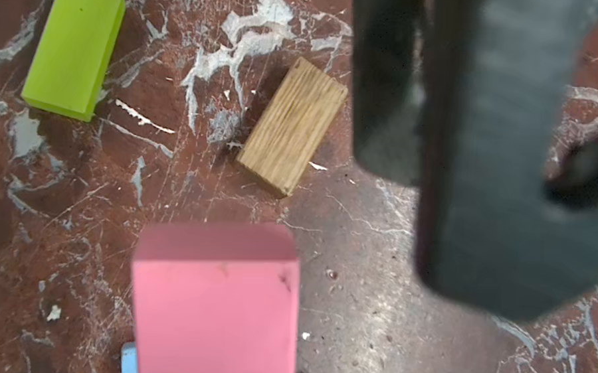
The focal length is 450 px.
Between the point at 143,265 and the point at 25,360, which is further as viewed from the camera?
the point at 25,360

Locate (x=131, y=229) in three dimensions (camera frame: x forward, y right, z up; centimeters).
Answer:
(20.0, -7.9, -1.9)

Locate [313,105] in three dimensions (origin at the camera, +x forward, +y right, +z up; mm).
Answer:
(218, 6, 37)

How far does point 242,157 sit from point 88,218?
76 millimetres

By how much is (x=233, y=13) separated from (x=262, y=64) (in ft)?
0.10

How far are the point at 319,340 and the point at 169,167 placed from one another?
10.4cm

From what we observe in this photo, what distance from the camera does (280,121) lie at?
0.21m

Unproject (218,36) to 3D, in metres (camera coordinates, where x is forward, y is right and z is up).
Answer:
(0.224, -0.042, 0.073)

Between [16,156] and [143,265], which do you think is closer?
[143,265]

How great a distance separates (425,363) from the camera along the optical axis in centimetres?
23.2

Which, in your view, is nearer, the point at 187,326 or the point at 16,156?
the point at 187,326

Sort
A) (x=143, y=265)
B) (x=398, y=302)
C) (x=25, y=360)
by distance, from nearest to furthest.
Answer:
1. (x=143, y=265)
2. (x=25, y=360)
3. (x=398, y=302)

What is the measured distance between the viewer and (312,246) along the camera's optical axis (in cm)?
22.4

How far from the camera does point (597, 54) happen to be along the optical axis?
0.29 metres

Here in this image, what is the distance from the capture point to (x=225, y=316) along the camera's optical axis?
7.6 centimetres

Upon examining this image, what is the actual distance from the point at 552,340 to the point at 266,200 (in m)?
0.15

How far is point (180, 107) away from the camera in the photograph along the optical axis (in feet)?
0.70

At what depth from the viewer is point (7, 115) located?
0.620ft

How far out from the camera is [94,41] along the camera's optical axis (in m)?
0.19

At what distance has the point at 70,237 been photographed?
0.627ft

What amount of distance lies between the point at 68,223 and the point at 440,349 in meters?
0.18

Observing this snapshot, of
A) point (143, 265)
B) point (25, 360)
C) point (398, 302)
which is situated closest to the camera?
point (143, 265)

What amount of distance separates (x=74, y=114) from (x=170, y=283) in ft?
0.49
